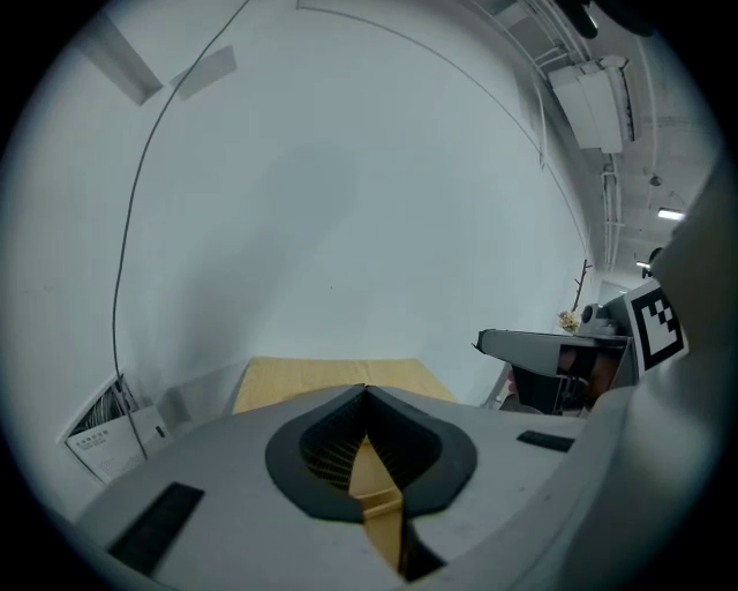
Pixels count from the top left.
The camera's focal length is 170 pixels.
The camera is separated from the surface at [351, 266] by 48.7 centimeters.
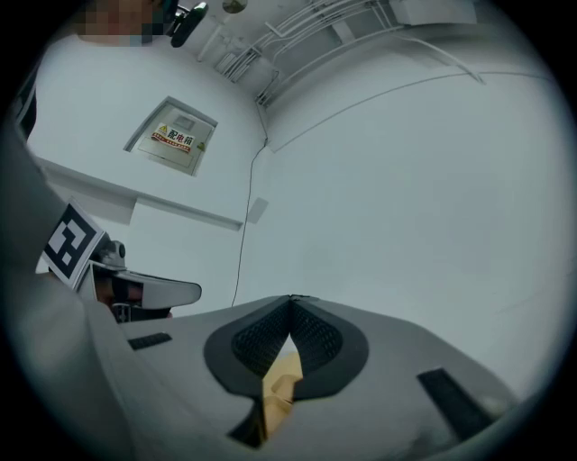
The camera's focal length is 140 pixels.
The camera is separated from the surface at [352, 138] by 61.4 centimeters.
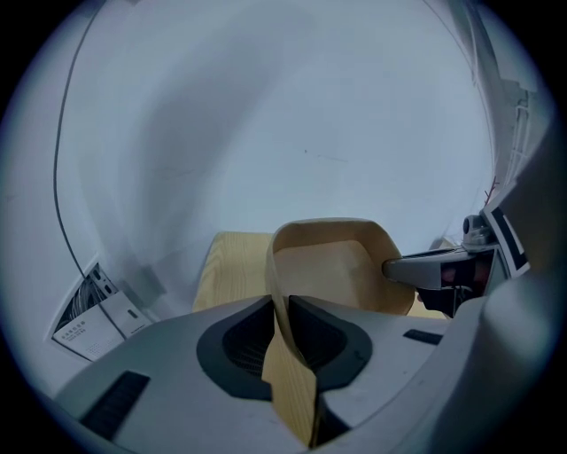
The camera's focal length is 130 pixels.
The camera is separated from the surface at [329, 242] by 15.8 centimeters.
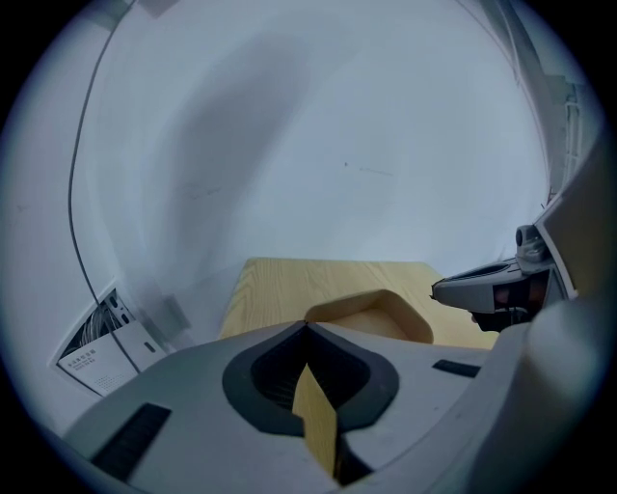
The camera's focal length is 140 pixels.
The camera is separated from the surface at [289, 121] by 23.3 centimeters.
